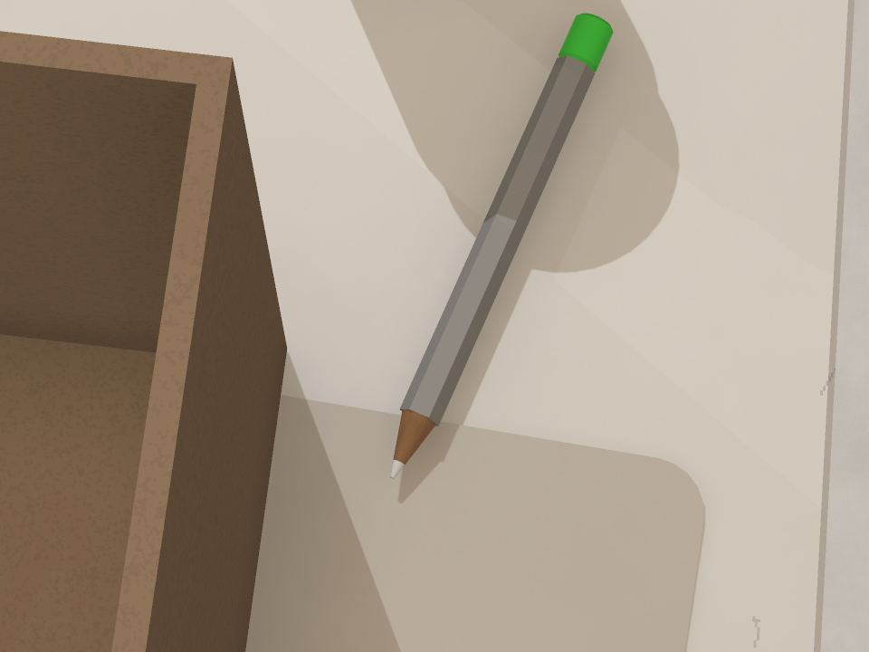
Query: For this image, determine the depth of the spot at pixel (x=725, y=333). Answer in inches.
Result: 29.8 inches
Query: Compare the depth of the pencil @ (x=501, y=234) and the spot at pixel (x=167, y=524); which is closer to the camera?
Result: The spot at pixel (x=167, y=524)
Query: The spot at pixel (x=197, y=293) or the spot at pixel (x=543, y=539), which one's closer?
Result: The spot at pixel (x=197, y=293)
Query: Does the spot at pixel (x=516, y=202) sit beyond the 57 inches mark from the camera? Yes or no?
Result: No
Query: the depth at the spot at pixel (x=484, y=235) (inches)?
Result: 29.6 inches
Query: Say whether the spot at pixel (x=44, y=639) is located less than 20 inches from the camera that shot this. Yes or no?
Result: No
